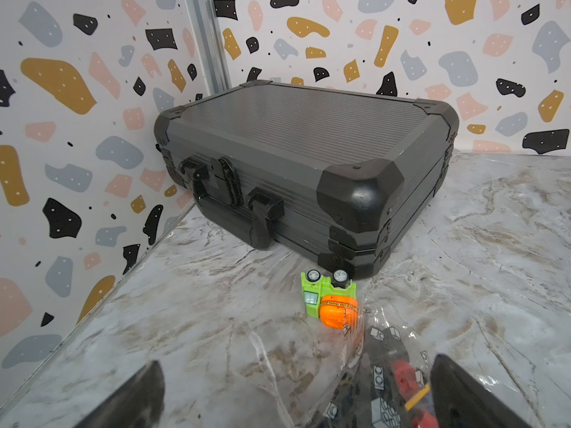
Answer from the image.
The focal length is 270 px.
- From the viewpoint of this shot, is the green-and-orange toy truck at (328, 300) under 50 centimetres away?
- Yes
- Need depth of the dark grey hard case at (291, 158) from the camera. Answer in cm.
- 23.3 centimetres
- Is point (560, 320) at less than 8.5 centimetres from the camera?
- No
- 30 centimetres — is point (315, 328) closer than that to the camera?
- Yes
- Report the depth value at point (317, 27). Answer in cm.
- 42.1 centimetres
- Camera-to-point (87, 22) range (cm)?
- 30.6 centimetres
